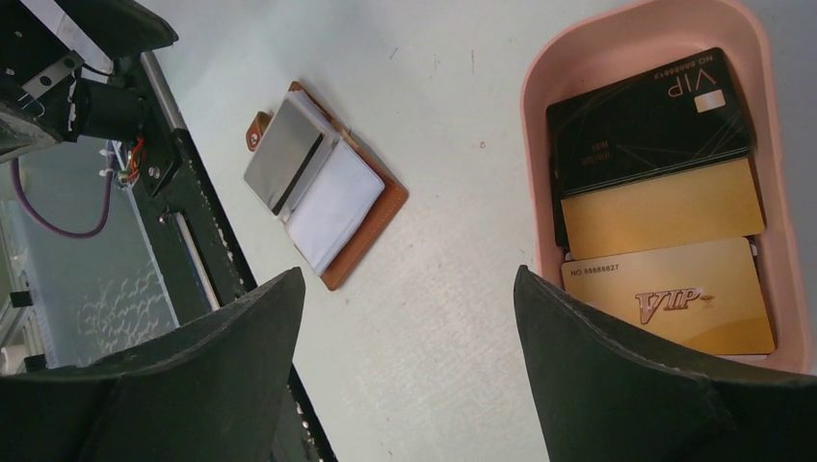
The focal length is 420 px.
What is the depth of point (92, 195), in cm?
59.0
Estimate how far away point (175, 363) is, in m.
0.070
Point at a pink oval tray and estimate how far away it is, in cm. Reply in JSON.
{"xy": [619, 43], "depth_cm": 21.2}
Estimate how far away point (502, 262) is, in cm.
26.5
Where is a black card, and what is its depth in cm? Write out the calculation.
Location: (656, 125)
Opposite edges: (632, 77), (657, 175)
Size in the image = √((657 - 632)² + (175 - 77)²) = 101 px
Physical size ≈ 5.4 cm
Distance = focal length · physical size / size in the image = 420 · 5.4 / 101 = 22.5 cm
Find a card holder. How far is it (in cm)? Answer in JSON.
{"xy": [392, 197], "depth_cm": 30.5}
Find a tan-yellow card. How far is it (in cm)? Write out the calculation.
Location: (696, 206)
Opposite edges: (655, 178), (669, 245)
Size in the image = √((669 - 655)² + (245 - 178)²) = 68 px
Physical size ≈ 3.4 cm
Distance = focal length · physical size / size in the image = 420 · 3.4 / 68 = 21.0 cm
